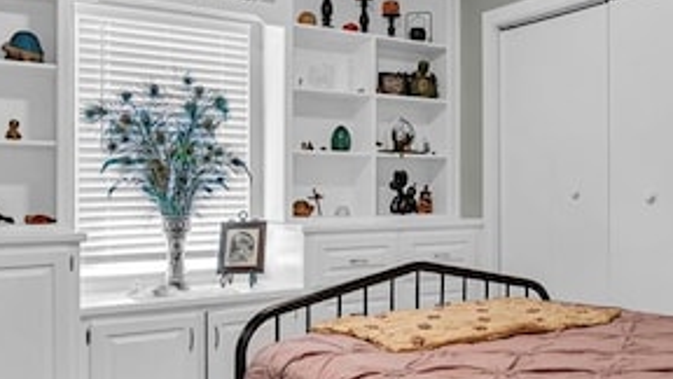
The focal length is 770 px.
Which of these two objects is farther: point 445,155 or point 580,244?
point 445,155

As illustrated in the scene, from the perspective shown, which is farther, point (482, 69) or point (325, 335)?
point (482, 69)

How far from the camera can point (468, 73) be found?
4648 millimetres

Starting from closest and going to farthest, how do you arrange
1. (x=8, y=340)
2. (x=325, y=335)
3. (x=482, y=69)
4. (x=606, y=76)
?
(x=325, y=335)
(x=8, y=340)
(x=606, y=76)
(x=482, y=69)

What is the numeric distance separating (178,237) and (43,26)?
3.87 feet

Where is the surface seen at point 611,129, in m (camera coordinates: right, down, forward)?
(1.37, -0.30, 3.72)

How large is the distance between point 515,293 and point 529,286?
1102mm

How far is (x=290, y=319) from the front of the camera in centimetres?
386

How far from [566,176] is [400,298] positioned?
1112 mm

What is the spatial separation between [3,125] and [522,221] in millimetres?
2690

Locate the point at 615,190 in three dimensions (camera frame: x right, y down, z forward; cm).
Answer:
(138, 1, 369)

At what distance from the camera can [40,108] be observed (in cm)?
375

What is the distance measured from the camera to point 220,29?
422 centimetres

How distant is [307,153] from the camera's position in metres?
4.23

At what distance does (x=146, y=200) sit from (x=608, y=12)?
2.52 meters

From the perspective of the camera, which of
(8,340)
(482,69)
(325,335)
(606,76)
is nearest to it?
(325,335)

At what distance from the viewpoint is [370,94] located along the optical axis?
4.43 meters

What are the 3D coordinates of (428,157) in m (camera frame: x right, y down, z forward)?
(0.58, -0.19, 4.70)

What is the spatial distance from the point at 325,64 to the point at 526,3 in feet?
3.96

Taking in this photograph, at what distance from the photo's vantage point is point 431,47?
470cm

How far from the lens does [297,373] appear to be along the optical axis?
2.04m

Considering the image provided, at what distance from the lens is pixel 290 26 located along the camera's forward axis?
13.8 ft
